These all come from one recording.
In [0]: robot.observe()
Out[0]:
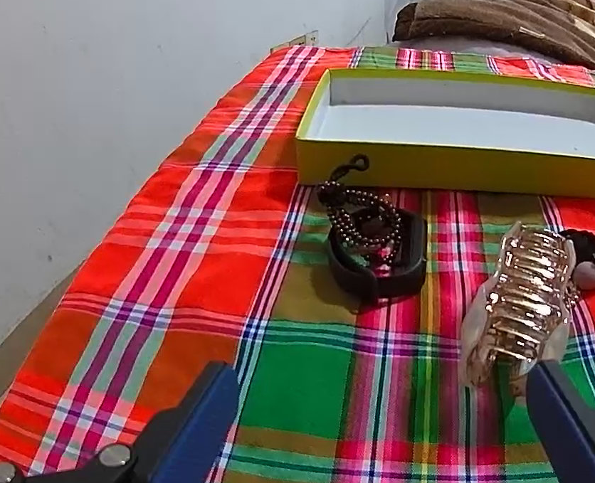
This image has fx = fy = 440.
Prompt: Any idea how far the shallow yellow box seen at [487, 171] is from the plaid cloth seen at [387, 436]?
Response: It comes to 7 inches.

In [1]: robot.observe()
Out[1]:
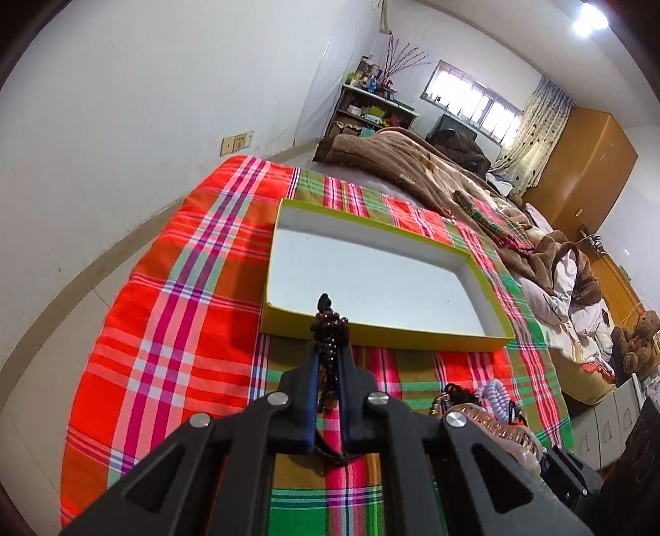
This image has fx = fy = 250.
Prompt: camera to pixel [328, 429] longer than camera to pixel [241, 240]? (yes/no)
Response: No

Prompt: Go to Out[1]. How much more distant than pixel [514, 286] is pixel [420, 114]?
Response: By about 64 inches.

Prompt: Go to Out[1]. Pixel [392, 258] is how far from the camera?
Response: Around 12 inches.

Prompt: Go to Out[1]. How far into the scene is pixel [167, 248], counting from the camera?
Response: Roughly 8 inches from the viewpoint.

